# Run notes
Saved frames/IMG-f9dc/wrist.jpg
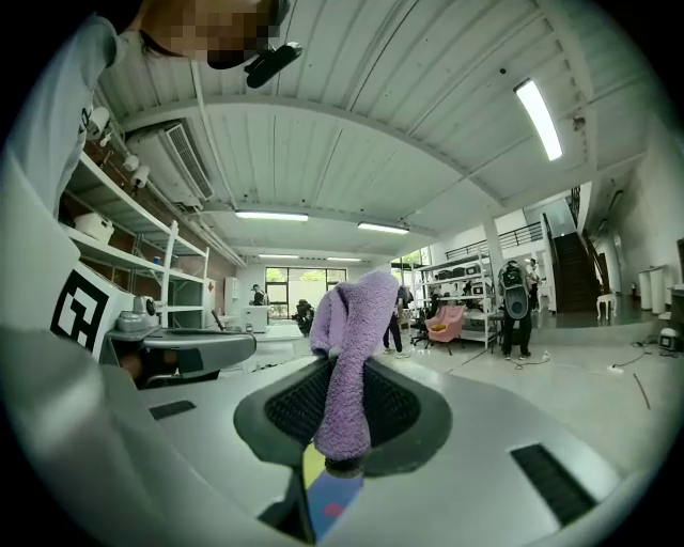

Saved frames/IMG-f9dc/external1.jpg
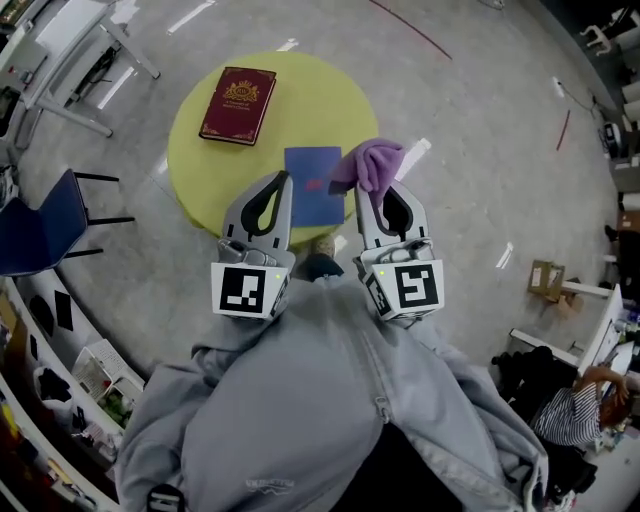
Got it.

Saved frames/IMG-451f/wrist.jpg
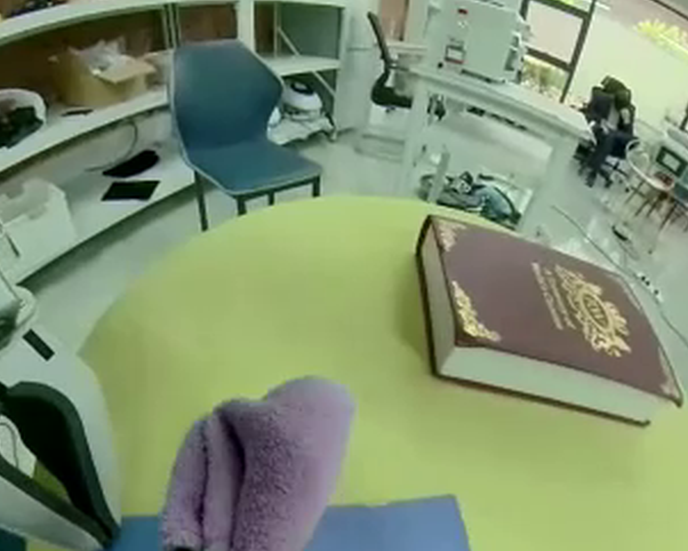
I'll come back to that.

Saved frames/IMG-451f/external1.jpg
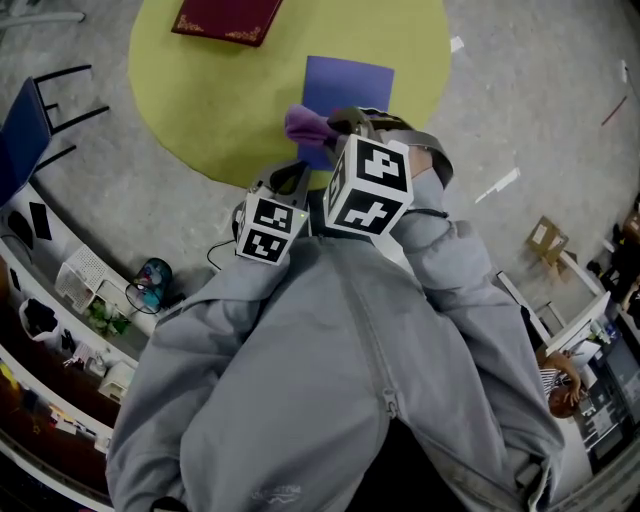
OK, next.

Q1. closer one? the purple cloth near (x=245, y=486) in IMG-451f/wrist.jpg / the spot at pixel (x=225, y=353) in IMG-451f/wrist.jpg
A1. the purple cloth near (x=245, y=486) in IMG-451f/wrist.jpg

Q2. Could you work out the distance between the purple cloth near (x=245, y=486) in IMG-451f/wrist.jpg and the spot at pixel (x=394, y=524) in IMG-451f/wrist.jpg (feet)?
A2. approximately 0.4 ft

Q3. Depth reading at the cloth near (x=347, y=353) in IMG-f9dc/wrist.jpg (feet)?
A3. approximately 0.3 ft

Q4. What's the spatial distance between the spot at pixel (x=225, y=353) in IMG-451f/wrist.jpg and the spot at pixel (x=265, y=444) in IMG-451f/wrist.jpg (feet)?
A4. approximately 0.5 ft

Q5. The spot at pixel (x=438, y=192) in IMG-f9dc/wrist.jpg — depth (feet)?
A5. approximately 8.5 ft

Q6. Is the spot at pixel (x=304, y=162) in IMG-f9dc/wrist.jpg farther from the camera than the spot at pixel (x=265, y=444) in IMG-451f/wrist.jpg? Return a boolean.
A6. true

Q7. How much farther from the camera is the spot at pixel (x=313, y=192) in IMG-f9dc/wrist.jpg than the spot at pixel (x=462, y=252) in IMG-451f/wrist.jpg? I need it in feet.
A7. 7.8 ft

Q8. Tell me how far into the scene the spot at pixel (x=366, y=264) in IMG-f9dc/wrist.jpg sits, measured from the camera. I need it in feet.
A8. approximately 18.3 ft

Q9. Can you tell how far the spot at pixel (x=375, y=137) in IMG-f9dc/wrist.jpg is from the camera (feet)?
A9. approximately 4.7 ft

